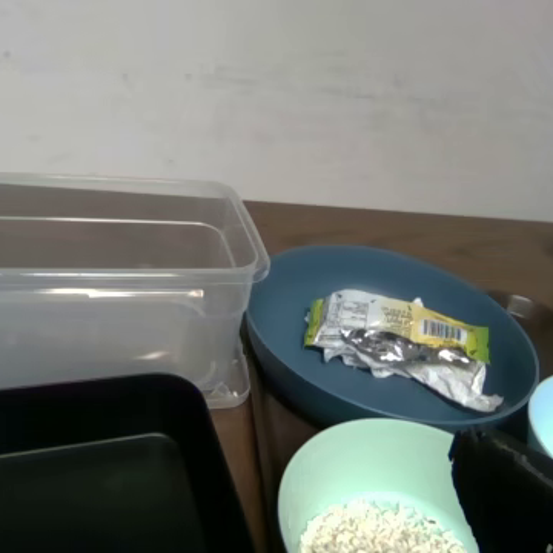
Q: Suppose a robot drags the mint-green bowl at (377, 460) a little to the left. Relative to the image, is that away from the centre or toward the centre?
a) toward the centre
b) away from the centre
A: a
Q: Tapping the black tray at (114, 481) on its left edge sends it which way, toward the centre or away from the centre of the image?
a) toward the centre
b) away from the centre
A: a
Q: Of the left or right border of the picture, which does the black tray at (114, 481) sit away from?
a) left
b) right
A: b
